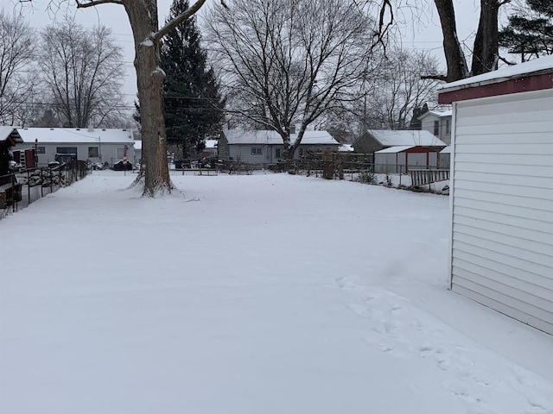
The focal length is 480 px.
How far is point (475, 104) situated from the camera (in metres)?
5.17

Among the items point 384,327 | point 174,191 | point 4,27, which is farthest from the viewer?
point 4,27

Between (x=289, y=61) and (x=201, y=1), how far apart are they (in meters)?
23.3

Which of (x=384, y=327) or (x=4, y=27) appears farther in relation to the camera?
(x=4, y=27)

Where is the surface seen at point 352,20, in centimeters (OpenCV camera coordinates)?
(517, -1278, 3300)

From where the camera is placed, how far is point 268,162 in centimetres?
4759

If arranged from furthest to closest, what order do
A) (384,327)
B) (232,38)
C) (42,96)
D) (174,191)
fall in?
1. (42,96)
2. (232,38)
3. (174,191)
4. (384,327)

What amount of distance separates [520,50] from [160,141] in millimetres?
14642

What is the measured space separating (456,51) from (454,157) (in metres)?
11.5

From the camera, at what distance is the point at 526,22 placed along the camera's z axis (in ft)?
64.6

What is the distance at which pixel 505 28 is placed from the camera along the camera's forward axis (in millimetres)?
20047

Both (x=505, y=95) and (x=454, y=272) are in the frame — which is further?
(x=454, y=272)

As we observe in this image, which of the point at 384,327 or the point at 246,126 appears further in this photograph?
the point at 246,126

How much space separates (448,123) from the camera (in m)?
40.8

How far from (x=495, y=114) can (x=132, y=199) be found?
1071cm

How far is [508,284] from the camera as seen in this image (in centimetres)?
480

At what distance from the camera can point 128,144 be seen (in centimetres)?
4503

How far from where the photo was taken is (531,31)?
19.9m

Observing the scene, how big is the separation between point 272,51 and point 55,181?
877 inches

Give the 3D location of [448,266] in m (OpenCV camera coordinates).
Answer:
(2.05, 0.70, 5.73)

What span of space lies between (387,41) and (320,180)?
820 centimetres

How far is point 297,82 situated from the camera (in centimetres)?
3753

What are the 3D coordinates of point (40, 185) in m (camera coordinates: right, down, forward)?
(-8.86, -0.79, 18.11)
